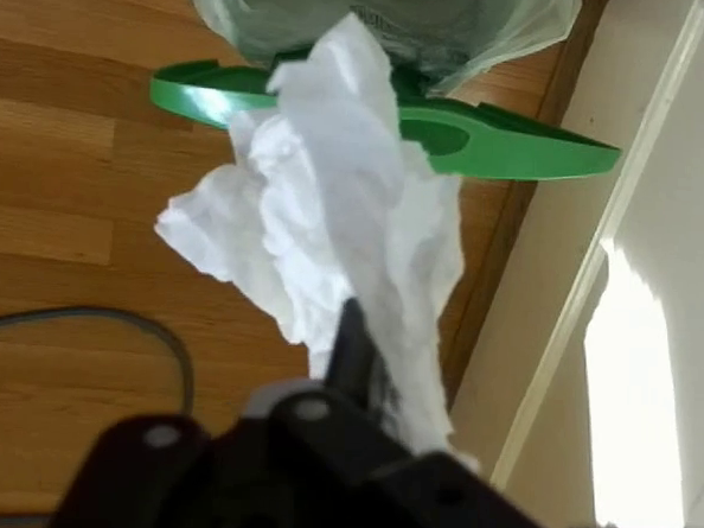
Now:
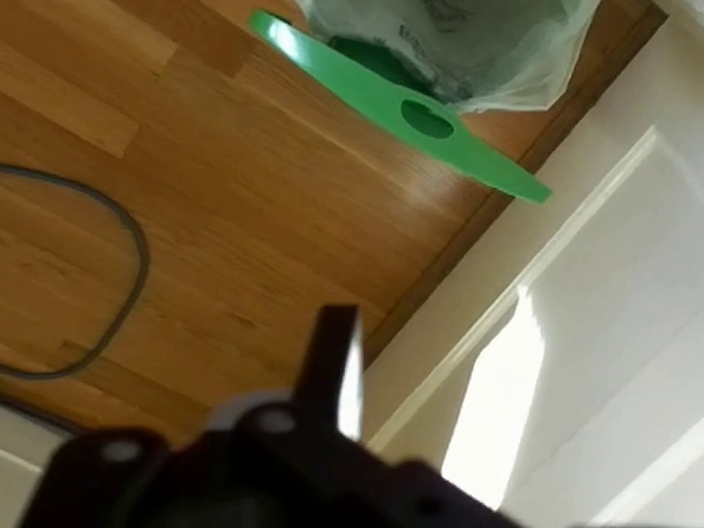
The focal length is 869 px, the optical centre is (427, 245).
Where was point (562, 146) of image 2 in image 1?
[589, 60]
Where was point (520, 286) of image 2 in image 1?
[604, 239]
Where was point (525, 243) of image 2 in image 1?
[590, 187]
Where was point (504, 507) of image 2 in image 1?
[686, 517]
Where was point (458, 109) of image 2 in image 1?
[458, 83]
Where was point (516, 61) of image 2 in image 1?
out of view
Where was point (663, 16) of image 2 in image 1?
out of view
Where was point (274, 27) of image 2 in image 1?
[188, 92]
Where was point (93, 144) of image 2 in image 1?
[73, 261]
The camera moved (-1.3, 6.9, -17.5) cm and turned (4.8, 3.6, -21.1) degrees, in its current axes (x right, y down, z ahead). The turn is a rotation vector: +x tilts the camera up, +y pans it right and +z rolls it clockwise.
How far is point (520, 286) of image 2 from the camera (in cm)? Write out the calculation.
Same point in image 1: (604, 239)
Lens distortion: small
Without the rotation = (604, 239) rotated by (-4.8, -3.6, 21.1) degrees = (527, 364)
Disparity in y = 364 - 286 = 78 px
Pixels from centre = 364 - 245 = 119 px
Depth = (focal length · move down - pixels from centre · move ahead) / disparity = (869 · 6.9 - 119 · (-17.5)) / 78 = (5996.1 - (-2082.5)) / 78 = 8078.6 / 78 = 103.6 cm
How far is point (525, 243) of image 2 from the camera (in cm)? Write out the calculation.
Same point in image 1: (590, 187)
Lens distortion: small
Without the rotation = (590, 187) rotated by (-4.8, -3.6, 21.1) degrees = (532, 311)
Disparity in y = 311 - 243 = 68 px
Pixels from centre = 311 - 245 = 66 px
Depth = (focal length · move down - pixels from centre · move ahead) / disparity = (869 · 6.9 - 66 · (-17.5)) / 68 = (5996.1 - (-1155)) / 68 = 7151.1 / 68 = 105.2 cm
